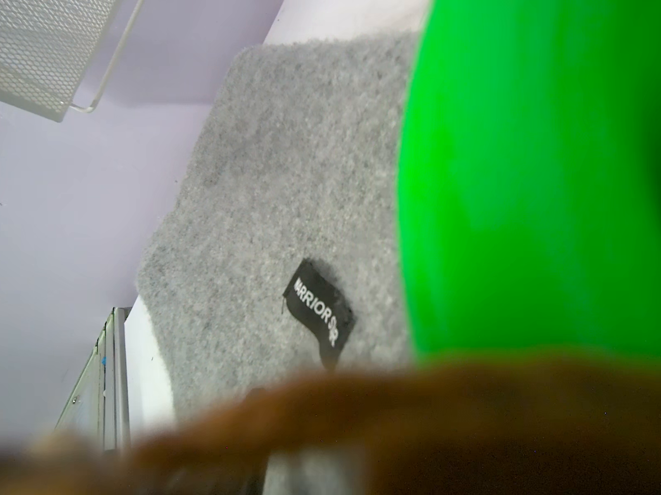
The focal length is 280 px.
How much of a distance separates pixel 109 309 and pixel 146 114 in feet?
0.966

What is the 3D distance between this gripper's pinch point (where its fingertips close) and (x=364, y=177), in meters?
0.080

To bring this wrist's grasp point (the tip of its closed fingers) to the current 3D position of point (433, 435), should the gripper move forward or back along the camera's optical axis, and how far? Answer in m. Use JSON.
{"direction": "back", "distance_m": 0.020}

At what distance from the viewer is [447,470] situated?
0.066 metres

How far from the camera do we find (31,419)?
47.2 cm

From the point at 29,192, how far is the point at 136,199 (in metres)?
0.105

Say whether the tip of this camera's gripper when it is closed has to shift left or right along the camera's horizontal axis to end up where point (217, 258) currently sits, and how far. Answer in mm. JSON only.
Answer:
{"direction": "left", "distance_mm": 77}

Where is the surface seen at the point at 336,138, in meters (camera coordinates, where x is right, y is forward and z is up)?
(0.003, 0.131, 0.048)

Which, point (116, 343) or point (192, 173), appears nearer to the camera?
point (192, 173)

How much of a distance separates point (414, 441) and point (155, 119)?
17.00 inches

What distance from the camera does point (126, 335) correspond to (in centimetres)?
38.1

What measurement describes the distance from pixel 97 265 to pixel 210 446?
419mm

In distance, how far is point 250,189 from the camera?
0.587ft

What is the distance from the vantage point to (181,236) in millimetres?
234

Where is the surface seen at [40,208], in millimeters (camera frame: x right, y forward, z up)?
(-360, 348, 45)

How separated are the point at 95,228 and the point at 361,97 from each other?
0.431 m

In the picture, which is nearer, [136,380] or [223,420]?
[223,420]

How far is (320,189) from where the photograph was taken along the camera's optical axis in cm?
13.2

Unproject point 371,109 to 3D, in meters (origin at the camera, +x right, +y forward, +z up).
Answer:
(0.018, 0.118, 0.055)

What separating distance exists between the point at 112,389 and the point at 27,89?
0.316 meters

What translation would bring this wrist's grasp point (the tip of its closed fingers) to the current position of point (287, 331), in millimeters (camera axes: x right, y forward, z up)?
(-22, 37, 12)

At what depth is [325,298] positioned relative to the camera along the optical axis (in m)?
0.116

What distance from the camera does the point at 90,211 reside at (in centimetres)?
37.5

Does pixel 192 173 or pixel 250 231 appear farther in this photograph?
pixel 192 173

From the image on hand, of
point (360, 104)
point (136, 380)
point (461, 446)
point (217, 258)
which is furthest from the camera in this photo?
point (136, 380)

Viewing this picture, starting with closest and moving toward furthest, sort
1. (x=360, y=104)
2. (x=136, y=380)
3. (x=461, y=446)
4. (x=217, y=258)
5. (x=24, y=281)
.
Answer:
(x=461, y=446)
(x=360, y=104)
(x=217, y=258)
(x=136, y=380)
(x=24, y=281)

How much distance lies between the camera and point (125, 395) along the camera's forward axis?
32.2cm
